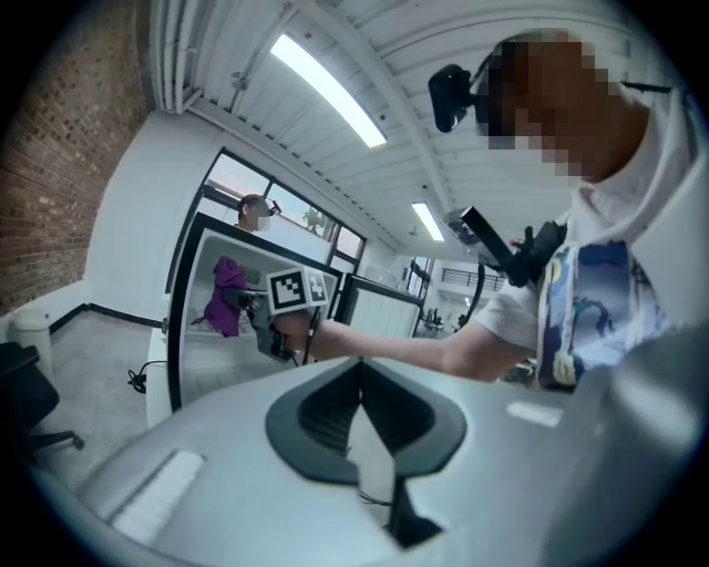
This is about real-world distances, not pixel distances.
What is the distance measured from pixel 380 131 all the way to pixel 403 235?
9.842 ft

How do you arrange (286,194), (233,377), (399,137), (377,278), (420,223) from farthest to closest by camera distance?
(377,278) > (420,223) > (286,194) > (399,137) > (233,377)

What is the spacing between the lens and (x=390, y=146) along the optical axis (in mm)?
1575

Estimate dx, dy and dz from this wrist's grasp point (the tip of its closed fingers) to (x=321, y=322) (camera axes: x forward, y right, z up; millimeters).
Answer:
(168, -65, -23)

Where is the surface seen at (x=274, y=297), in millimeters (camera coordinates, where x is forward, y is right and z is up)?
(242, -124, -30)

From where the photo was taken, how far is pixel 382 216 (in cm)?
333.3

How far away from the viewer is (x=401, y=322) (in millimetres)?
609

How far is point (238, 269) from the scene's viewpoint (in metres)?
0.29

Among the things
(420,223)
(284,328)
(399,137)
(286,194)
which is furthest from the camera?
(420,223)

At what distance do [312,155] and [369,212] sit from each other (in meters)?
1.61

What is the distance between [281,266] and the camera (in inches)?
20.90

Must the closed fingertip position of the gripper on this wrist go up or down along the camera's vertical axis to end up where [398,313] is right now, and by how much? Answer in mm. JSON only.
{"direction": "down", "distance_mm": 77}

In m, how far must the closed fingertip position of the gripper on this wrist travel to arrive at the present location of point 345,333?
0.17

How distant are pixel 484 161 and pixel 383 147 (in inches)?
43.30

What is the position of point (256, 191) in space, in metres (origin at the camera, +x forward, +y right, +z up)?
(2.142, -1.471, 1.298)

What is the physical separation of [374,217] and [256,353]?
135.44 inches

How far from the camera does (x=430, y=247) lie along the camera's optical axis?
3884mm

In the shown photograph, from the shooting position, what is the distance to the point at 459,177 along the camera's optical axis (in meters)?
1.65

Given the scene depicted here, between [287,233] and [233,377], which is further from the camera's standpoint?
[287,233]

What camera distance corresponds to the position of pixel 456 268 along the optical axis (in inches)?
155.33

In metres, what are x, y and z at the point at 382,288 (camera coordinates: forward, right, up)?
(0.534, 0.088, -0.034)

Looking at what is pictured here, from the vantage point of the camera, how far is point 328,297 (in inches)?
18.97

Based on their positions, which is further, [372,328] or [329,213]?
[329,213]

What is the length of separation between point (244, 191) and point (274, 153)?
68.4 centimetres

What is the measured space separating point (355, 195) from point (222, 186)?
6.939 ft

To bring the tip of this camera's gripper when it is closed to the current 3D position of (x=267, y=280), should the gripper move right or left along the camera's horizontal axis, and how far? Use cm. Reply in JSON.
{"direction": "left", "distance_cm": 14.5}

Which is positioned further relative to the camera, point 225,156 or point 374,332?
point 225,156
